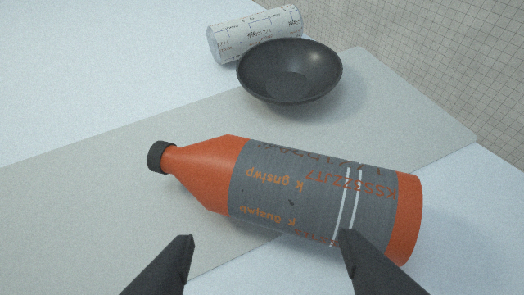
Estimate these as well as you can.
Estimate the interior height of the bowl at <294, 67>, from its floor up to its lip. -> 3.0 centimeters
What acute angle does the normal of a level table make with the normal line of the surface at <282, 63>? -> 33 degrees
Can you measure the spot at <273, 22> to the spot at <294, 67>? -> 6.9 centimeters
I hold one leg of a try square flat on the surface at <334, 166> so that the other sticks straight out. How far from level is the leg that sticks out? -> 73 degrees
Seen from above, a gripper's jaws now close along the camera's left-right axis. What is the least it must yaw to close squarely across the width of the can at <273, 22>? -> 71 degrees
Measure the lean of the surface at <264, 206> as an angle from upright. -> 33 degrees
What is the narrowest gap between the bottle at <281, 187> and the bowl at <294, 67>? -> 6.7 centimeters
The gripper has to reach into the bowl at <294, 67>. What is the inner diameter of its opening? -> 12.4 centimeters
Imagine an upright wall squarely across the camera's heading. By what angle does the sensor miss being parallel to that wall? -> 52 degrees
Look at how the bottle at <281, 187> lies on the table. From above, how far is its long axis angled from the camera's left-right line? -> 18 degrees
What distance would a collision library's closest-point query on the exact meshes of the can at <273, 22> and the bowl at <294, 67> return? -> 1.1 centimeters
